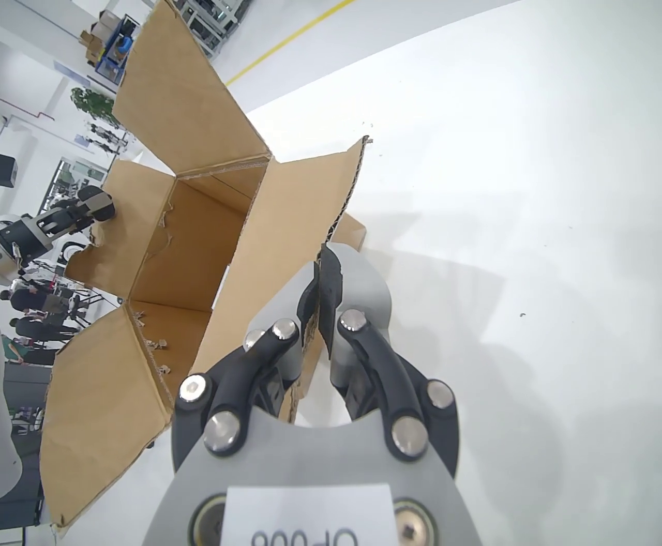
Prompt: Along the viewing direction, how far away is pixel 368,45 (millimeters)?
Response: 1480 mm

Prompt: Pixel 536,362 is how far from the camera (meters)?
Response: 0.179 m

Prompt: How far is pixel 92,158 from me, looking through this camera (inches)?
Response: 212.6 in

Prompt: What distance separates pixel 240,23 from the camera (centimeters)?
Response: 381.7 cm

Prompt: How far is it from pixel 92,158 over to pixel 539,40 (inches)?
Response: 307.3 in

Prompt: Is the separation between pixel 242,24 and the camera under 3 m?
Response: No

